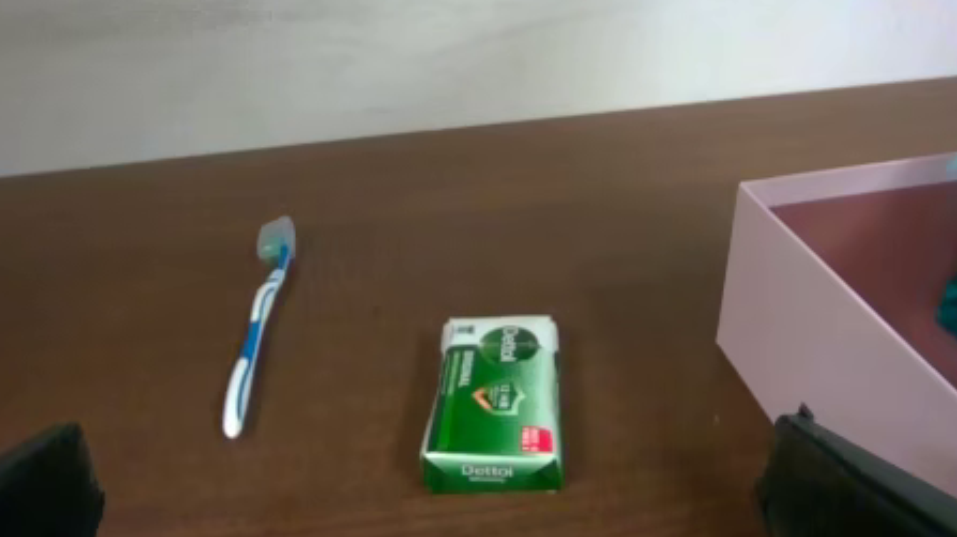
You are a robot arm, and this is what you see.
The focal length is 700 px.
Is the toothbrush to your left, gripper-wise?
=> Yes.
How far ahead along the tool axis is the Dettol soap box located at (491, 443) from the TCP in cm?
=> I'd say 14.0 cm.
Looking at the image, how far left or right of the fingertips is the Dettol soap box in cm?
=> My estimate is 2.3 cm to the right.
